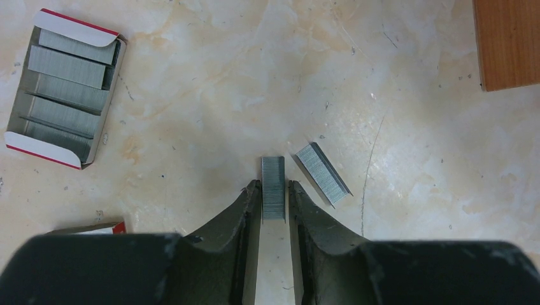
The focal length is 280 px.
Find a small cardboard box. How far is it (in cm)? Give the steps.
Location: (53, 104)
Edge pixels: (45, 158), (83, 22)
Size in the image = √((83 - 45)² + (158 - 22)²) = 141 px
True size ≈ 7.0 cm
Distance from the camera = focal length × true size / size in the image = 280 × 7.0 / 141 = 13.9 cm
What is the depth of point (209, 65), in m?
0.147
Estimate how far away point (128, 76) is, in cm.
14.6
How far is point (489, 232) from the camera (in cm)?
16.3
